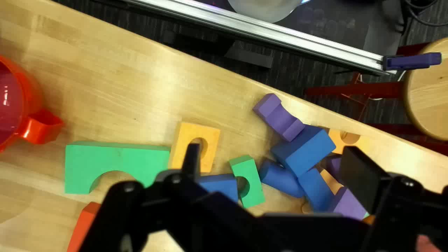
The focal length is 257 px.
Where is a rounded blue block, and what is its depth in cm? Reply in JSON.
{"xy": [279, 178], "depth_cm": 42.0}
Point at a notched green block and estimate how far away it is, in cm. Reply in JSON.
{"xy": [254, 182], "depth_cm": 42.0}
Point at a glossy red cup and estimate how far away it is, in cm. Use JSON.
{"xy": [29, 97], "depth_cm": 34.6}
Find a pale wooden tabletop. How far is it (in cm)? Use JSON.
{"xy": [122, 83], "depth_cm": 42.2}
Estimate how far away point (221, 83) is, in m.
0.44
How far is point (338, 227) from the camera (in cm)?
8.9
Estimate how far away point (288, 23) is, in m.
0.49
